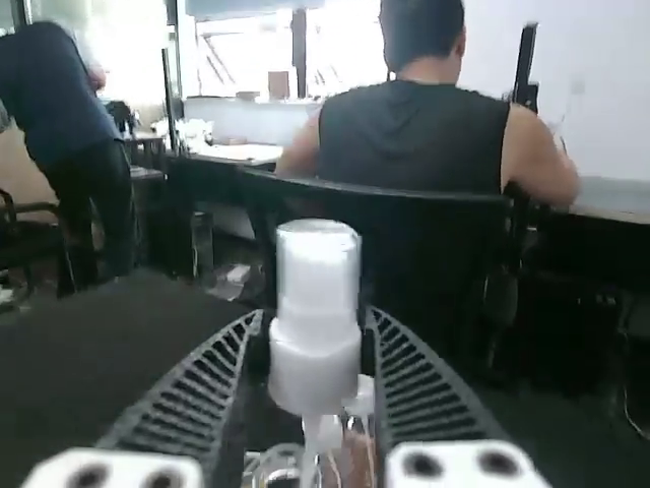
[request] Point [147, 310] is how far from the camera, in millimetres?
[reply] 629 mm
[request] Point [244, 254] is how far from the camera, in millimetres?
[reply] 2570 mm
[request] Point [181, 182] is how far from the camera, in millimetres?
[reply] 2239 mm
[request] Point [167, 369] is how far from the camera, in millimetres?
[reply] 503 mm
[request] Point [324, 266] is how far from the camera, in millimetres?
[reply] 114 mm
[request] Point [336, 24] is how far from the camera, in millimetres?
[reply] 2559 mm
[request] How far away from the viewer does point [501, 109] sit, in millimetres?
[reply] 776 mm
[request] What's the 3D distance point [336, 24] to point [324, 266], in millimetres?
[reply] 2723 mm
